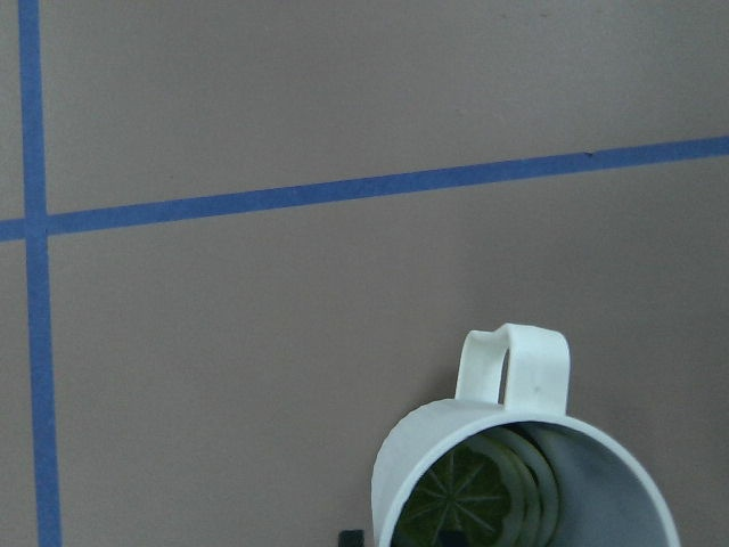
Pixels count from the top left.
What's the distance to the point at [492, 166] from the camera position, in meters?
0.261 meters
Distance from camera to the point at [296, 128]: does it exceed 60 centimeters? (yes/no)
No
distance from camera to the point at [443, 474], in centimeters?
21.3 centimeters
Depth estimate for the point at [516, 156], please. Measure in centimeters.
26.2 centimeters
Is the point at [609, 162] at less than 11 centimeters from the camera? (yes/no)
No
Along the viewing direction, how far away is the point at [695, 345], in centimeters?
25.0 centimeters
